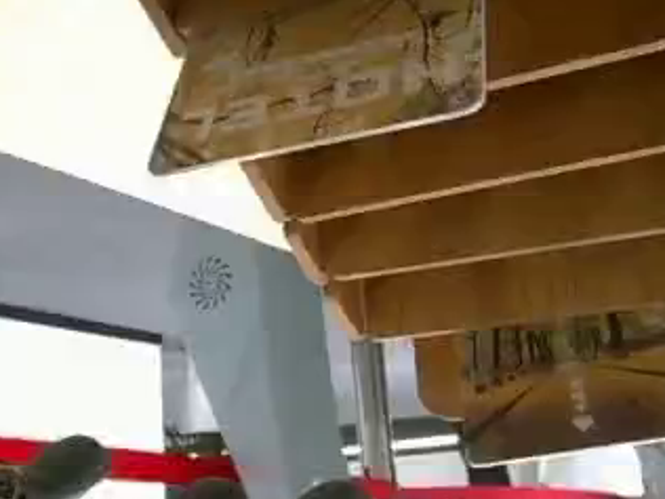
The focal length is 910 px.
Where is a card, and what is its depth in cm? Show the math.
Position in the image: (352, 68)
Endpoints: (171, 103), (482, 34)
Span in the image = sqrt((482 - 171)^2 + (103 - 34)^2) = 319 px
Physical span: about 5.4 cm
Depth = focal length * physical span / span in the image = 910 * 5.4 / 319 = 15.4 cm
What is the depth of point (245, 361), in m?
1.471
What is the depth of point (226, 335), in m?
1.506
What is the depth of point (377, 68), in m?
0.145
